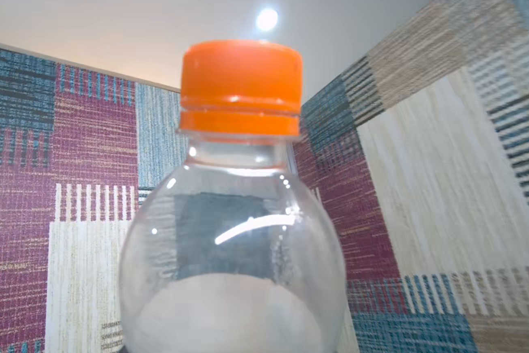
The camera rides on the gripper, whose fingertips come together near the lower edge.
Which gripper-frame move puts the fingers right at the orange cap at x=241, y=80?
right by 0.5 cm, up by 7.9 cm, forward by 1.1 cm
